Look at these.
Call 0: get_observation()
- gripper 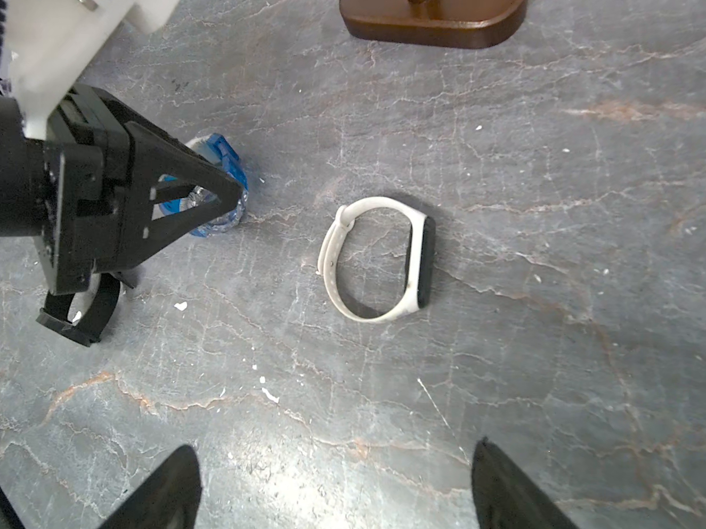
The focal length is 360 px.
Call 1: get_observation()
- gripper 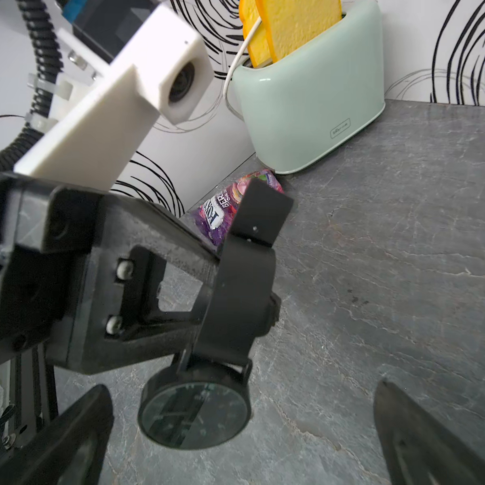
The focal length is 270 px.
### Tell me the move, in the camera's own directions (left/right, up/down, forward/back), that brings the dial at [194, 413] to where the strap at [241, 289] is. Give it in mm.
right: 16 mm, up: 41 mm, back: 1 mm

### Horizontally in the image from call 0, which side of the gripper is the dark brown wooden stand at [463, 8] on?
right

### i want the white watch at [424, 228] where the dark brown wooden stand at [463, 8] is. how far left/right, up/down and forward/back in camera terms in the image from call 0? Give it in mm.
right: 31 mm, up: 125 mm, forward: 29 mm

